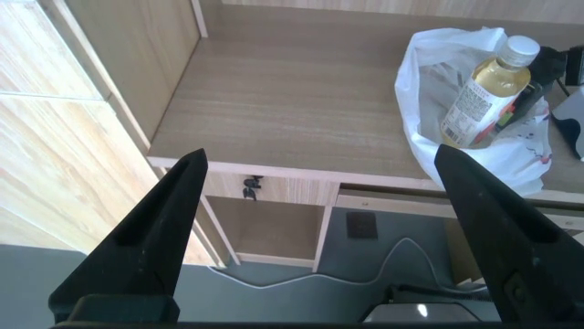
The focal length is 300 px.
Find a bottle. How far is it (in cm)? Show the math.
Pixel: (499, 79)
Opposite edges: (470, 76), (509, 106)
Span in the image = sqrt((509 - 470)^2 + (106 - 76)^2) = 49 px
Real span ≈ 6.5 cm
Depth = focal length * real span / span in the image = 300 * 6.5 / 49 = 39.8 cm
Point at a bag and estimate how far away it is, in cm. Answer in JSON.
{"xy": [447, 51], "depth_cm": 52.3}
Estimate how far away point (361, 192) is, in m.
0.549
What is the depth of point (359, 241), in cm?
112.5
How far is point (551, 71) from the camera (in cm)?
41.3
